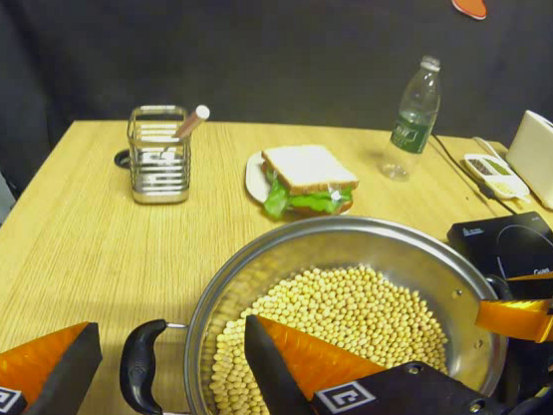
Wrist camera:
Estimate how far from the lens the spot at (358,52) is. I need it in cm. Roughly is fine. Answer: 59 cm
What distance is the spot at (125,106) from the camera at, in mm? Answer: 585 mm
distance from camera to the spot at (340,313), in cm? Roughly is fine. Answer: 26 cm
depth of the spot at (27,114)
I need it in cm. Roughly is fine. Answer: 50 cm
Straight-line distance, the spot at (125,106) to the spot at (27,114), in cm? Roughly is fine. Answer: 23 cm
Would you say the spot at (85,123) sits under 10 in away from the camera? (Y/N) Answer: N
